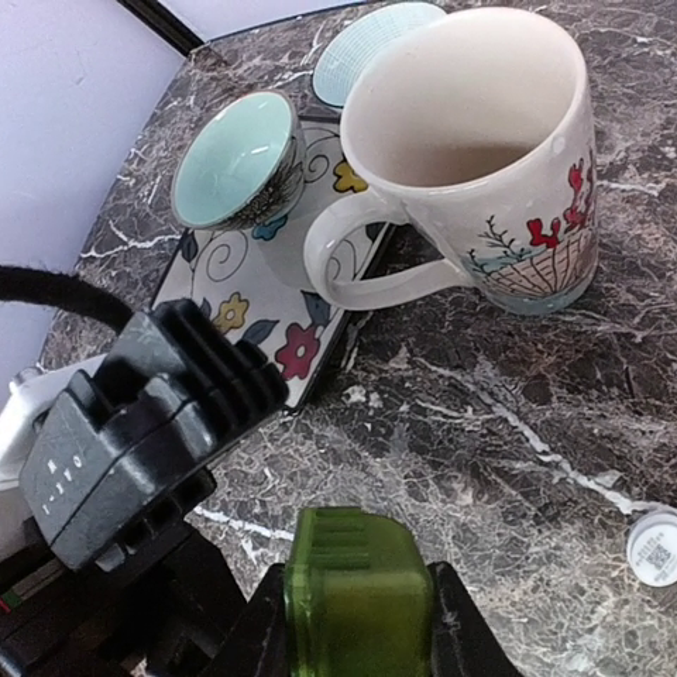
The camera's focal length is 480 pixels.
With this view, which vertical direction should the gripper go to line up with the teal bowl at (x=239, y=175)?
up
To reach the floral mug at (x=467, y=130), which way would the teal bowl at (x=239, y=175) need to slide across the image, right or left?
right
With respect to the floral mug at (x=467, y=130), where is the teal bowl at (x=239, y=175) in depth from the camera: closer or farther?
farther
